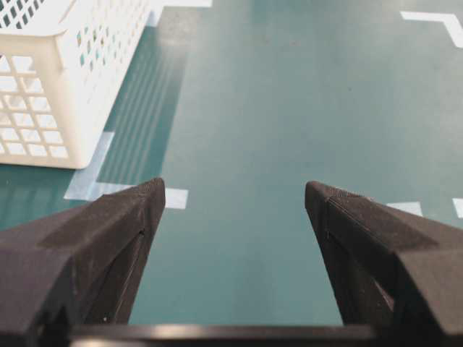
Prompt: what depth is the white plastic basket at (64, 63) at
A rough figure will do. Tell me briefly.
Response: Estimated at 273 millimeters.

